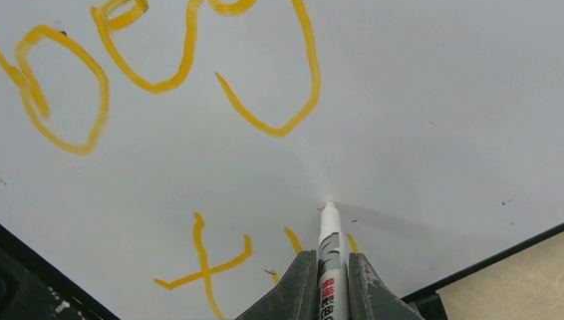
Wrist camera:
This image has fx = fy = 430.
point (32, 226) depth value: 19.0 cm
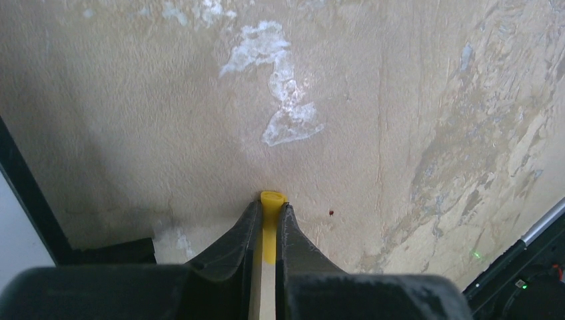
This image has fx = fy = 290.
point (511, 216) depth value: 25.1 cm
